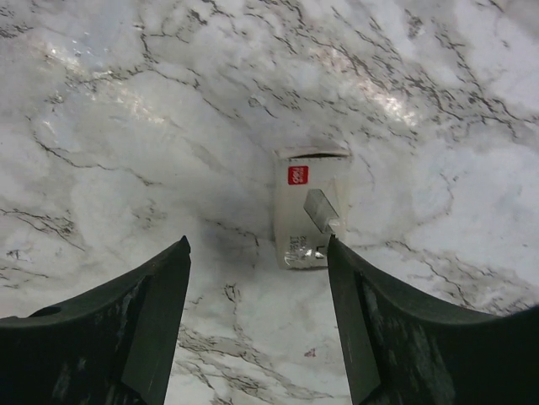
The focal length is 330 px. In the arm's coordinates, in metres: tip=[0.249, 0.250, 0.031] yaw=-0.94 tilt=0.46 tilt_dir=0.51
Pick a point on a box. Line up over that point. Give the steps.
Box: pixel (312, 175)
Spot straight below the gripper: (257, 229)
Error right in the image ≈ 0.024 m
Error up in the image ≈ 0.032 m
Image right, in the arm's axes = (cos(yaw), sin(yaw)) = (cos(-0.94), sin(-0.94)) = (0.590, -0.808)
Image up, in the arm's axes = (-sin(yaw), cos(yaw)) = (0.808, 0.590)
Move = error right * image right + error up * image up = 0.024 * (0.590, -0.808) + 0.032 * (0.808, 0.590) = (0.040, -0.001) m
Goal = tip + move = (0.249, 0.250) + (0.040, -0.001) = (0.289, 0.249) m
Length of the move = sqrt(0.040^2 + (-0.001)^2) = 0.040 m
Lined up before moving (within 0.02 m)? 0.040 >= 0.02, so no
